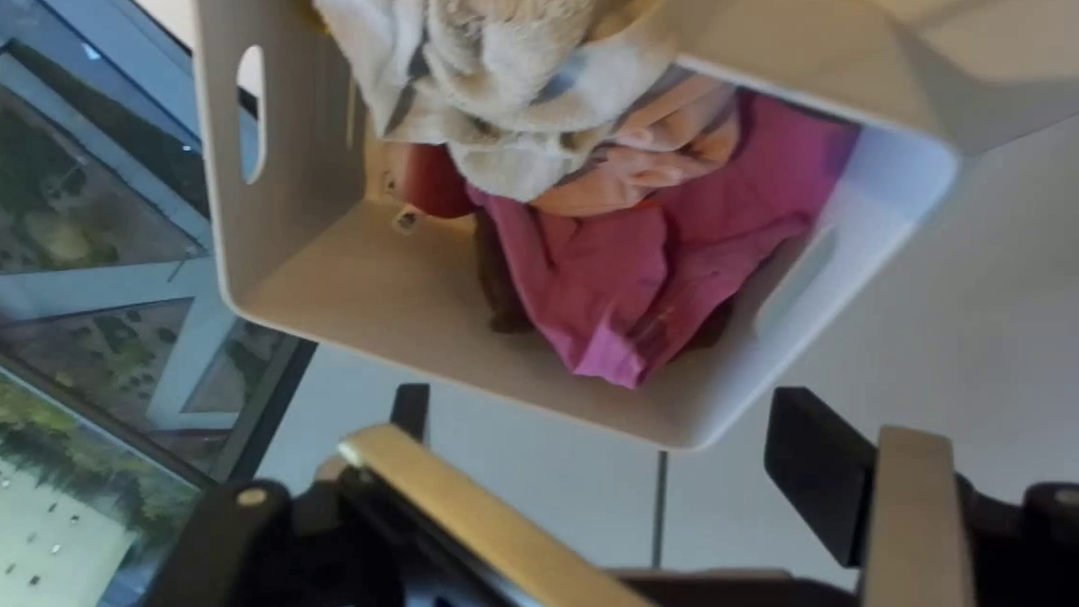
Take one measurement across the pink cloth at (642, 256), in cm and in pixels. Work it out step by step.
Actual size ≈ 20.3 cm
Edge pixels: (521, 298), (831, 191)
Size in the image = √((831 − 521)² + (298 − 191)²) = 328 px
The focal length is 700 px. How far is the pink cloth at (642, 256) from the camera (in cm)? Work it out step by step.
Distance = focal length × actual size / size in the image = 700 × 20.3 / 328 = 43.3 cm
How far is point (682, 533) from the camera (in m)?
0.715
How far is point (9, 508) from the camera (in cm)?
228.8
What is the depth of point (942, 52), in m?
0.447
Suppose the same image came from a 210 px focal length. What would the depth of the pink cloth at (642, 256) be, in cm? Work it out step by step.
Distance = focal length × actual size / size in the image = 210 × 20.3 / 328 = 13.0 cm
